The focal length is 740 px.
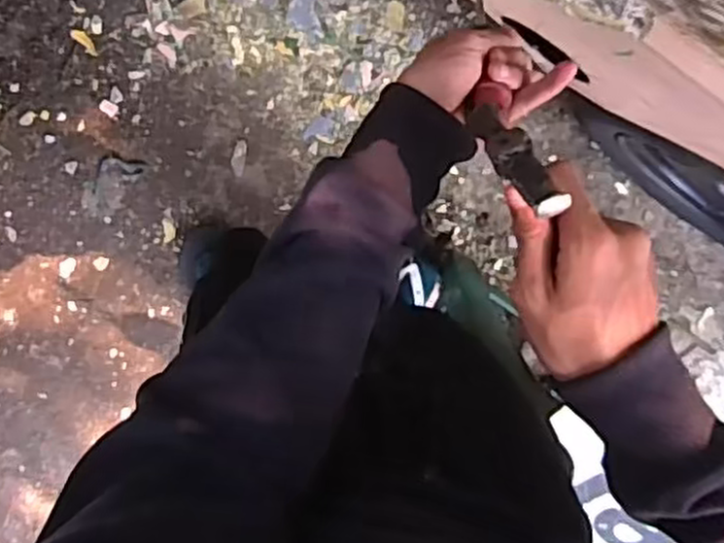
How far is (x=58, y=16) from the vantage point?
117.8 cm

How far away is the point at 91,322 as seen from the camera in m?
1.274

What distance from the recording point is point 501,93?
0.488m

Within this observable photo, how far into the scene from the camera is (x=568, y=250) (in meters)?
0.399

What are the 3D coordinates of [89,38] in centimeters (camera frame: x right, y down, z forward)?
(-46.9, -40.1, 118.8)

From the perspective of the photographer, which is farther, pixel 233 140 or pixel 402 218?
pixel 233 140

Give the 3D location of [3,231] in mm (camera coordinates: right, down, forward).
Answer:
(-646, -71, 1237)

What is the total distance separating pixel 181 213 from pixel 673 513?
992 millimetres

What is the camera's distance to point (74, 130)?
3.974 feet

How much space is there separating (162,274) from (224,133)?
270 mm

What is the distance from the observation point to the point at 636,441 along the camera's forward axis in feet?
1.384

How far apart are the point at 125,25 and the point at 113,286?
0.455 metres

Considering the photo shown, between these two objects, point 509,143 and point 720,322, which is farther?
point 720,322

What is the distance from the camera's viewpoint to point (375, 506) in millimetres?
450

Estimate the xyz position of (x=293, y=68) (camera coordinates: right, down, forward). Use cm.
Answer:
(-12.2, -34.3, 121.9)

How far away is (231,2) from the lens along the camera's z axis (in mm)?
1197

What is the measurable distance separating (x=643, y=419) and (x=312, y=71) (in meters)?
0.930

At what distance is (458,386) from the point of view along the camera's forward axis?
0.602 m

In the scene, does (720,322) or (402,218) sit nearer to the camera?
(402,218)

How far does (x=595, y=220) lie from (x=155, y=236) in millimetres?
983

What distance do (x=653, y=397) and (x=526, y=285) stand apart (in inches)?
3.39

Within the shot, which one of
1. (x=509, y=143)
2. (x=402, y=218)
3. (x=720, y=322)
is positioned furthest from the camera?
(x=720, y=322)

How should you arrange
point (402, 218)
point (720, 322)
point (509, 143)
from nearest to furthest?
point (509, 143) < point (402, 218) < point (720, 322)
